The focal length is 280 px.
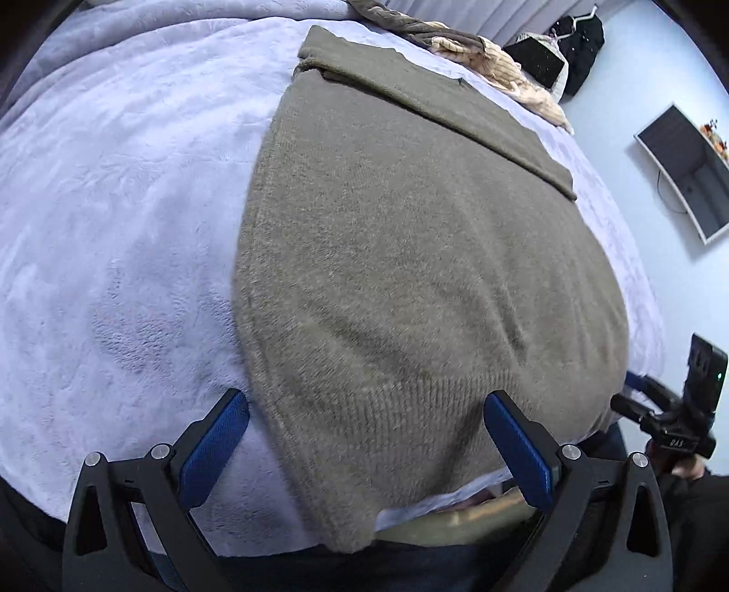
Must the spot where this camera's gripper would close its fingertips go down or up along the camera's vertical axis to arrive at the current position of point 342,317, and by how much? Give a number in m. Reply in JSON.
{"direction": "up", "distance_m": 0.033}

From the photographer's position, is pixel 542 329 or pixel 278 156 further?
pixel 542 329

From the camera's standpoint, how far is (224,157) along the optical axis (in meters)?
0.118

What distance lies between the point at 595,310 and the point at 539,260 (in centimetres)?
9.9

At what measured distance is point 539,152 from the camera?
351 mm

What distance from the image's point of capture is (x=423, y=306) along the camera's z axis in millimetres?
128

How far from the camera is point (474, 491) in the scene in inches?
4.70

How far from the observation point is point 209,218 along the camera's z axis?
105mm

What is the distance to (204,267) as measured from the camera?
99 millimetres

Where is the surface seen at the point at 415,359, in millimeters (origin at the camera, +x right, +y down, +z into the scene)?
(20, 20, 113)

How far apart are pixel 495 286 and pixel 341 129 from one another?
0.147 m

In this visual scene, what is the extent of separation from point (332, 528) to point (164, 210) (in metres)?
0.153

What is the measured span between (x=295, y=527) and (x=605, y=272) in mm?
401

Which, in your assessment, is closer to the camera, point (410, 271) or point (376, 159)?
point (410, 271)

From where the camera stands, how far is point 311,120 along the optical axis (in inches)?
6.25

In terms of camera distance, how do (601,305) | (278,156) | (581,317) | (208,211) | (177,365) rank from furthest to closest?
(601,305) > (581,317) > (278,156) > (208,211) > (177,365)

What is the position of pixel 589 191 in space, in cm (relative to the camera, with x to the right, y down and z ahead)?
(49.2, -26.5, 43.5)

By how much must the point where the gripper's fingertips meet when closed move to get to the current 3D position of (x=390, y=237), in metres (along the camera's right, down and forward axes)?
(0.012, -0.072, 0.007)

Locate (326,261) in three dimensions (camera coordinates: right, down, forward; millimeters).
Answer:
(-17, -21, 119)

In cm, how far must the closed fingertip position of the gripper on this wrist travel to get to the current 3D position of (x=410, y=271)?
5.8

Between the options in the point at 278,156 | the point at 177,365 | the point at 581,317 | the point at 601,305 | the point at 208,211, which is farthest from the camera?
the point at 601,305

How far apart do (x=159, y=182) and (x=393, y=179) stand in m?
0.134

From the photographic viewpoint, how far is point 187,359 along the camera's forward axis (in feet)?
0.283

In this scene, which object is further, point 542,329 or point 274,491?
point 542,329

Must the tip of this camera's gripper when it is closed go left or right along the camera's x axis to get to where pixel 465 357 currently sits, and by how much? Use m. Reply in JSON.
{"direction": "right", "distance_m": 0.046}

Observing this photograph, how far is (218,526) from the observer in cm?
7.5
